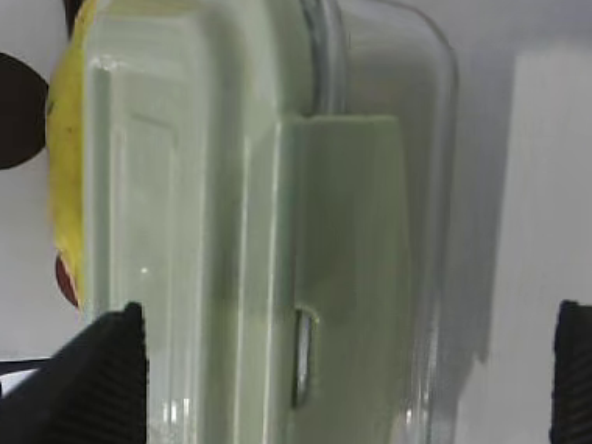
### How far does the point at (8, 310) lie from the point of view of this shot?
About 35.4 cm

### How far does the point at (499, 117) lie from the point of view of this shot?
About 15.7 cm

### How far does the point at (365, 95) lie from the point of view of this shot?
About 13.6 cm

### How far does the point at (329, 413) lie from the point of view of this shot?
About 13.7 cm

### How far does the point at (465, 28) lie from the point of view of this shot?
About 16.3 cm

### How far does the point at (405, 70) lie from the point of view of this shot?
About 14.9 cm

